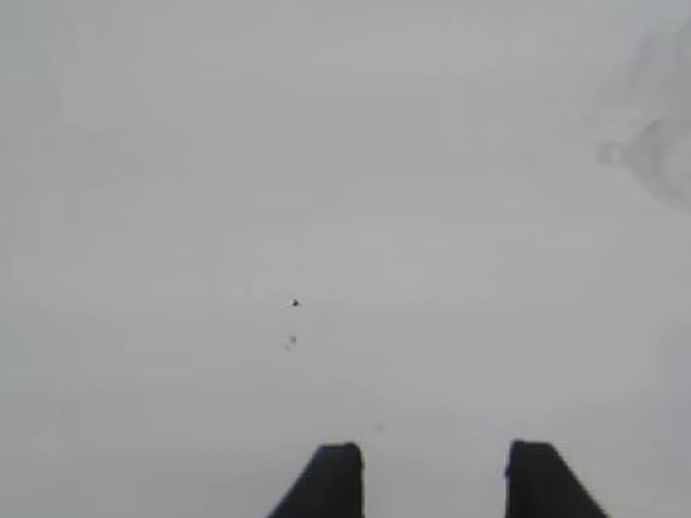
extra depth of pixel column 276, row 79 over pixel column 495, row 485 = 16.4 centimeters.
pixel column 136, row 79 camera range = 55.7 centimeters.
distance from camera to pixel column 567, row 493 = 10.3 centimeters.
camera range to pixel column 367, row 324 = 42.4 centimeters.
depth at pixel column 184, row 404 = 41.7 centimeters.
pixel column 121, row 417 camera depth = 42.0 centimeters.
